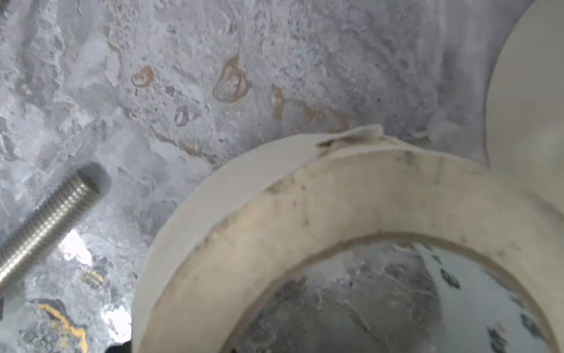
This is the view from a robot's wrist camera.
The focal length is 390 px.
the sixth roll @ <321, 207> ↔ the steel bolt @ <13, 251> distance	111 millimetres.
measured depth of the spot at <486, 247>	88 millimetres.
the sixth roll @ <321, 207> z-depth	76 millimetres.
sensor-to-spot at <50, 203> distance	126 millimetres.
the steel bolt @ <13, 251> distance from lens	122 millimetres.
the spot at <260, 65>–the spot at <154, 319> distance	102 millimetres.
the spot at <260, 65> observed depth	148 millimetres.
